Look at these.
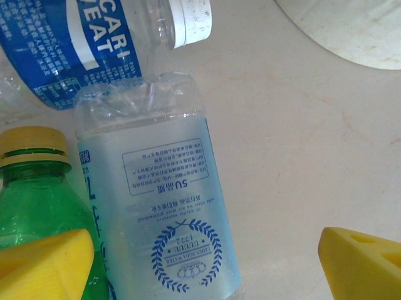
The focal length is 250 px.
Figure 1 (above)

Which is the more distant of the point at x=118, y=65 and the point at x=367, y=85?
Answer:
the point at x=367, y=85
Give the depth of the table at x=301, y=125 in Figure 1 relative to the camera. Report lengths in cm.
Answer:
~17.1 centimeters
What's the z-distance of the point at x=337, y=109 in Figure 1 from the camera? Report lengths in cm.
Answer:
~17.7 centimeters
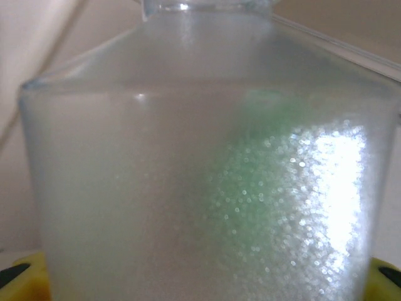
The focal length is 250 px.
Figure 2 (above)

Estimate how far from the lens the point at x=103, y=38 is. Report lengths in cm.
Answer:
~40.0 centimeters
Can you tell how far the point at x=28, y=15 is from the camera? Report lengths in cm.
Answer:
~42.1 centimeters
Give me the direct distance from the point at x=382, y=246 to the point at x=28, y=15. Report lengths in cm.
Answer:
~58.3 centimeters
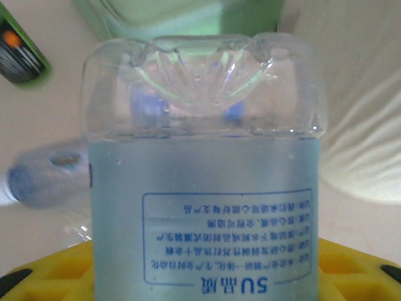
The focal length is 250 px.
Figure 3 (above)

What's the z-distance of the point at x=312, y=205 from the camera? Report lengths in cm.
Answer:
~5.6 centimeters
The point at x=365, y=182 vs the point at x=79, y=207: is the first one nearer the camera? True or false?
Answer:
true
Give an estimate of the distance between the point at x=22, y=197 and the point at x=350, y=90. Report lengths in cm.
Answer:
~27.2 centimeters
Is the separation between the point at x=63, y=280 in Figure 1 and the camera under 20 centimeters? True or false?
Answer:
true
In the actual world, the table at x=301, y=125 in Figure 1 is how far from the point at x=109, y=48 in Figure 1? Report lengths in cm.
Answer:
~13.1 centimeters
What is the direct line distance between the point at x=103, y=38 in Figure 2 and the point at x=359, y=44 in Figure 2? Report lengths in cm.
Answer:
~36.3 centimeters
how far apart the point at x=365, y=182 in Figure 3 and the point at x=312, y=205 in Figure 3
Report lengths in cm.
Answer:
~19.4 centimeters
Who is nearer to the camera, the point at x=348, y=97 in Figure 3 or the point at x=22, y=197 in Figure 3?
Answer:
the point at x=348, y=97 in Figure 3
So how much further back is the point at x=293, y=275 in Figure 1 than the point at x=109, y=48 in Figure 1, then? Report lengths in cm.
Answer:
~6.4 centimeters
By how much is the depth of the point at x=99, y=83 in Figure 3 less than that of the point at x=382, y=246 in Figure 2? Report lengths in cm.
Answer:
11.0 centimeters
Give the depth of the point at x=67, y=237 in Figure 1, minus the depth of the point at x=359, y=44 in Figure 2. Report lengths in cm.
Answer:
-16.2 centimeters
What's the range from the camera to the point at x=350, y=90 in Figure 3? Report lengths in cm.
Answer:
~15.6 centimeters
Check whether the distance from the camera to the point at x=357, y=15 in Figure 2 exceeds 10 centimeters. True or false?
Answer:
true
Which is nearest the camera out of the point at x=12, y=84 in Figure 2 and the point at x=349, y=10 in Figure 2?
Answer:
the point at x=349, y=10 in Figure 2
